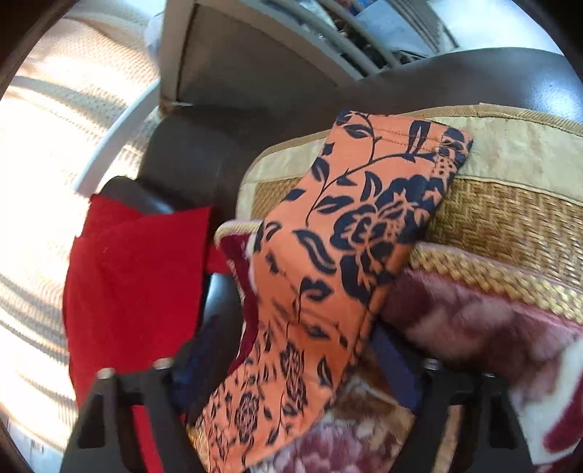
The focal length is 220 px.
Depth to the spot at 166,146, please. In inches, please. About 17.3 in
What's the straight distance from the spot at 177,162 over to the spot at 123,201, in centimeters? About 15.5 cm
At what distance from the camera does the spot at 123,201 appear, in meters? About 0.396 m
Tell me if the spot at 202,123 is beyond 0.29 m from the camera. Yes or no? Yes
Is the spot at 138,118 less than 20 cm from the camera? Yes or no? No
